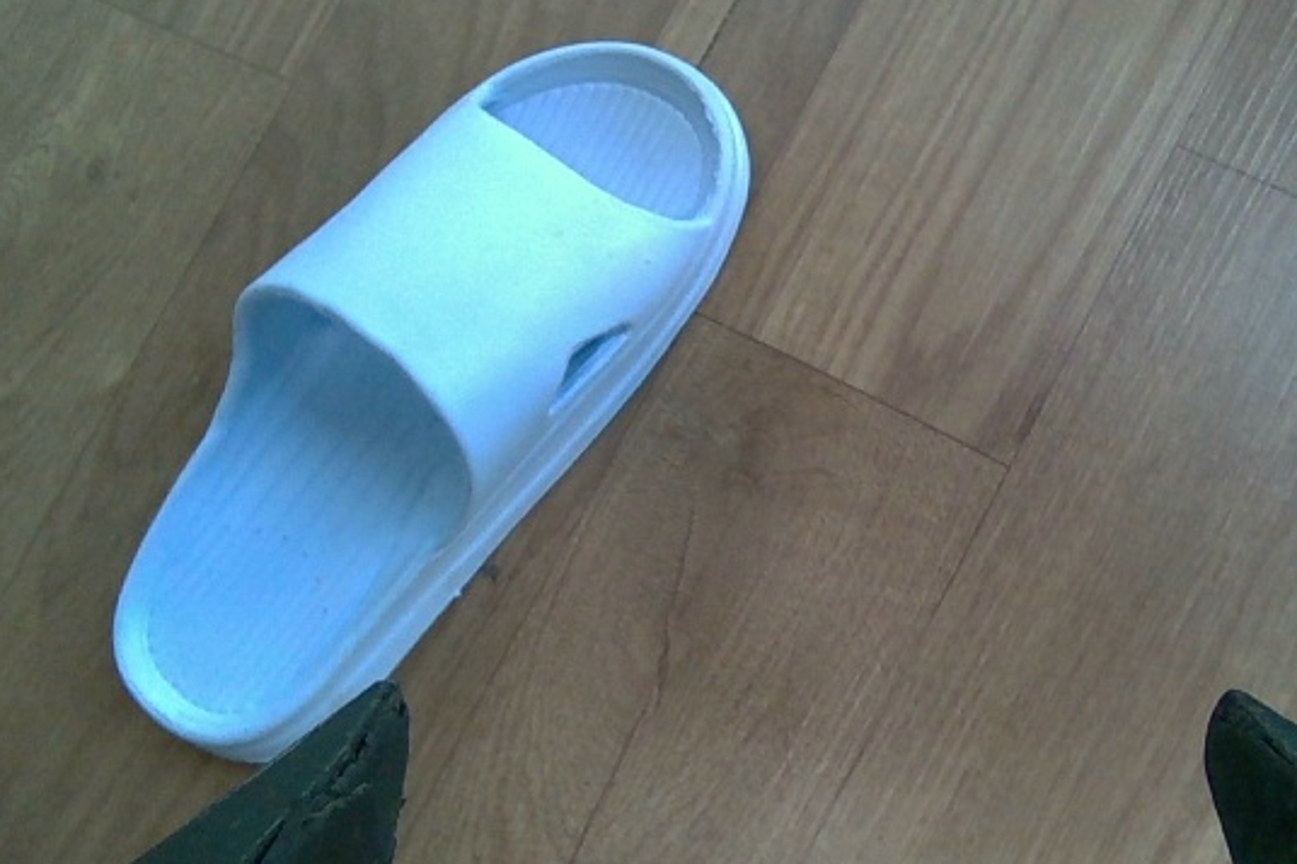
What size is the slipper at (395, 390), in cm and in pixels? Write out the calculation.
Actual span ~ 23.9 cm
Edges: (133, 693), (681, 63)
Apparent span = sqrt((681 - 133)**2 + (693 - 63)**2) = 835 px
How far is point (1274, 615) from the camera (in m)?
0.257
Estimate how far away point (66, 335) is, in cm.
31.0
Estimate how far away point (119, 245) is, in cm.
31.1
